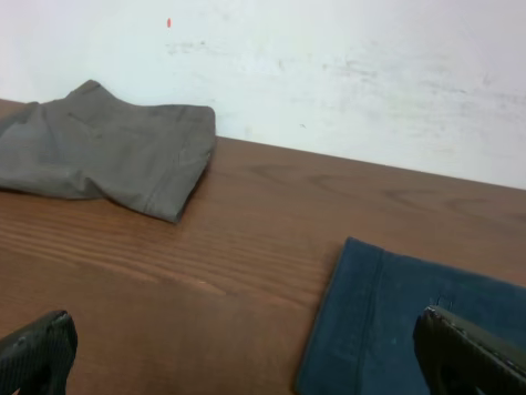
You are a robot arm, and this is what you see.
distance, fingertips to the pale grey cloth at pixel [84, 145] = 0.437 m
fingers to the navy garment at pixel [360, 365] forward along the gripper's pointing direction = 0.117 m
lateral gap from the fingertips to the navy garment at pixel [360, 365] = 0.087 m right
